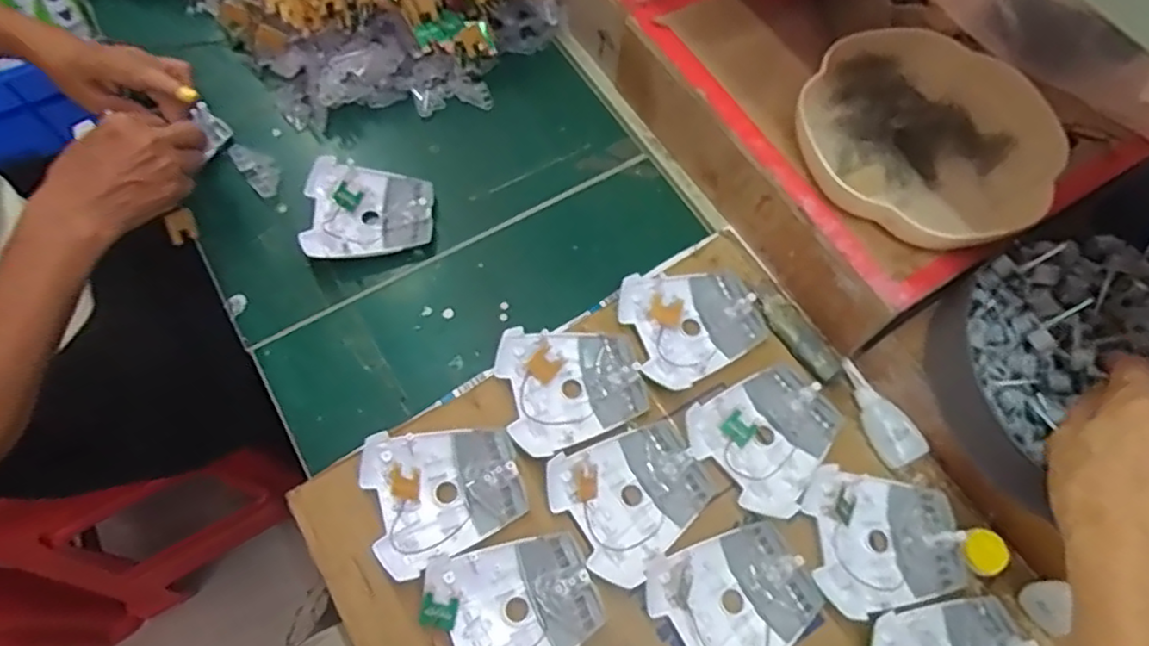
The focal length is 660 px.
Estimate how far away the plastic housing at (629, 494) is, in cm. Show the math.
Edge pixels: (558, 454), (642, 584)
Physical span ≈ 11.4 cm
Span in pixels = √((642 − 558)² + (584 − 454)²) = 155 px
Distance from the camera = focal length × physical span ÷ span in pixels = 660 × 11.4 ÷ 155 = 48.5 cm
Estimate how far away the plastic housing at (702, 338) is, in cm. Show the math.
Edge pixels: (620, 324), (765, 324)
Physical span ≈ 12.0 cm
Span in pixels = 765 − 620 = 145 px
Distance from the camera = focal length × physical span ÷ span in pixels = 660 × 12.0 ÷ 145 = 54.6 cm
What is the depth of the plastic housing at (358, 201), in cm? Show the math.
Edge pixels: (303, 193), (434, 193)
Physical span ≈ 11.7 cm
Span in pixels = 434 − 303 = 131 px
Distance from the camera = focal length × physical span ÷ span in pixels = 660 × 11.7 ÷ 131 = 58.9 cm
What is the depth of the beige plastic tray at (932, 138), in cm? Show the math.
Edge pixels: (797, 138), (1068, 138)
Physical span ≈ 21.5 cm
Span in pixels = 1068 − 797 = 271 px
Distance from the camera = focal length × physical span ÷ span in pixels = 660 × 21.5 ÷ 271 = 52.4 cm
